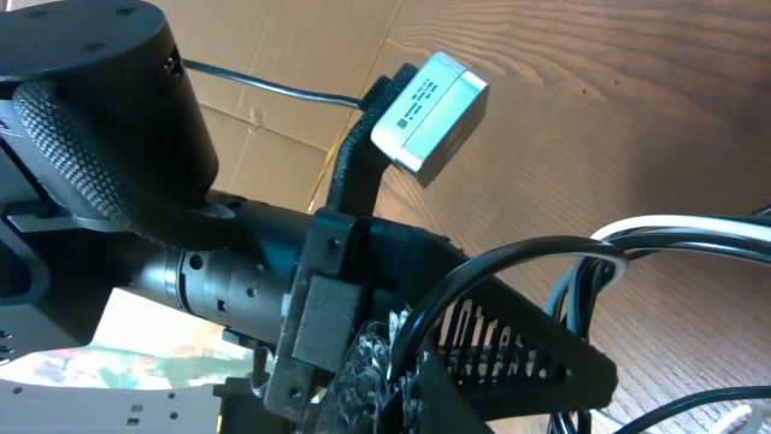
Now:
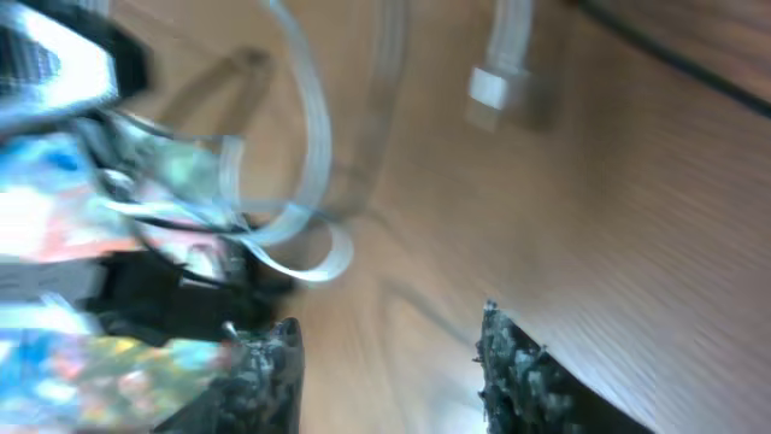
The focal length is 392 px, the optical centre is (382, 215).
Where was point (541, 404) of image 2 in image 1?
on the gripper
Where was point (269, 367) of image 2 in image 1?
on the gripper
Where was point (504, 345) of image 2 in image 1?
on the gripper
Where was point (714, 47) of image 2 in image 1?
out of view
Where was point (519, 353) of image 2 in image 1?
on the gripper
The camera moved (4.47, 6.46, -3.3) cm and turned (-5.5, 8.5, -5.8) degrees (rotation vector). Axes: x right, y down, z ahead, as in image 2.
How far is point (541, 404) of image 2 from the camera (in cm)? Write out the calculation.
In image 1: it moves with the camera, so can't triangulate
Estimated depth ≈ 6.2 cm
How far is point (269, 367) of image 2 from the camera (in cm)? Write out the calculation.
In image 1: it moves with the camera, so can't triangulate
Estimated depth ≈ 7.1 cm
